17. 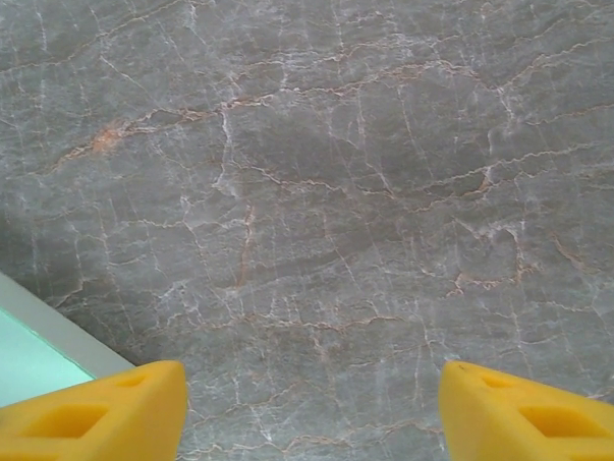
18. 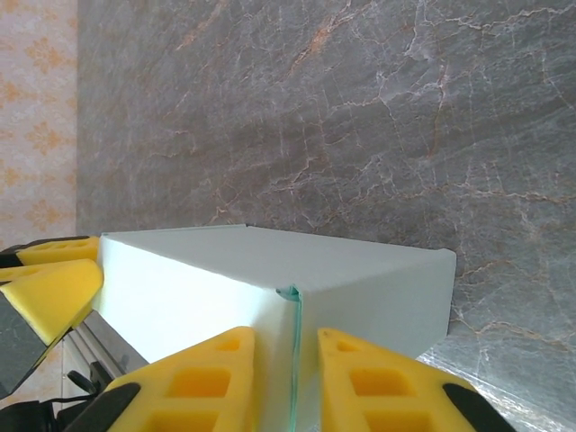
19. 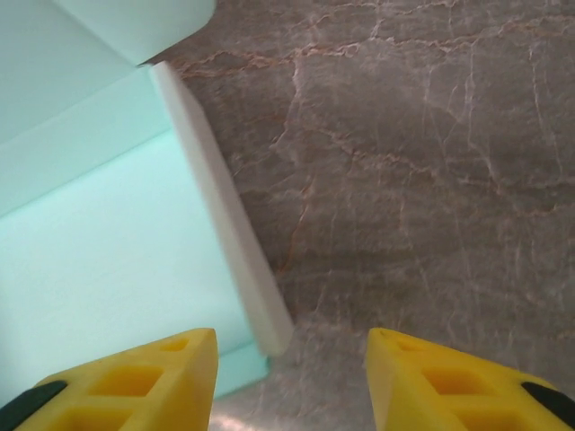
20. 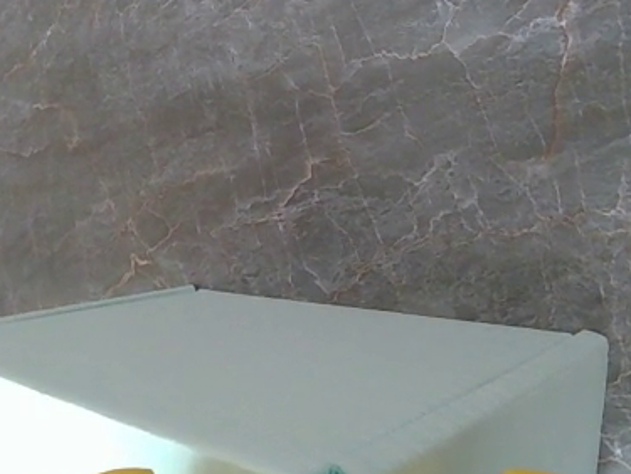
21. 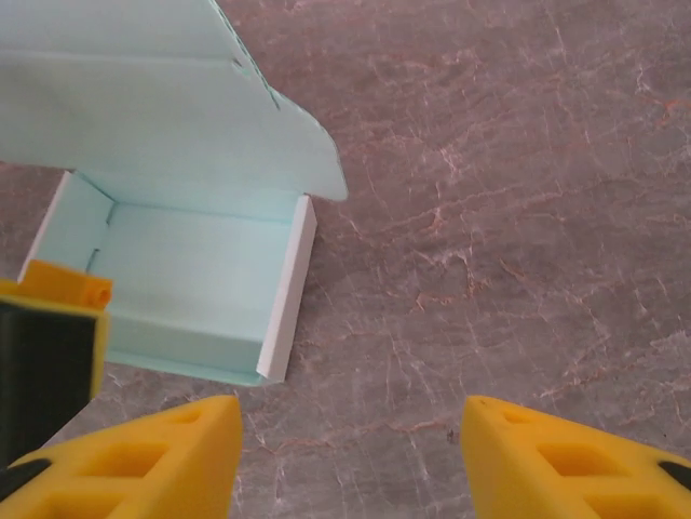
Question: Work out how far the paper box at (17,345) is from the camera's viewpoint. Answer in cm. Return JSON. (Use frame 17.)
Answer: {"value_cm": 19.4}

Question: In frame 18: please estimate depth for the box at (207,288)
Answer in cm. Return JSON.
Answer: {"value_cm": 11.1}

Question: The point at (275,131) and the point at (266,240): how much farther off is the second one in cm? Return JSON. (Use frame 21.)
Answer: {"value_cm": 10.0}

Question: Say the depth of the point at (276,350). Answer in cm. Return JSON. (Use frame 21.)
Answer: {"value_cm": 21.6}

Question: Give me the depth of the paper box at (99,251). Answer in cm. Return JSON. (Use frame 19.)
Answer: {"value_cm": 15.7}

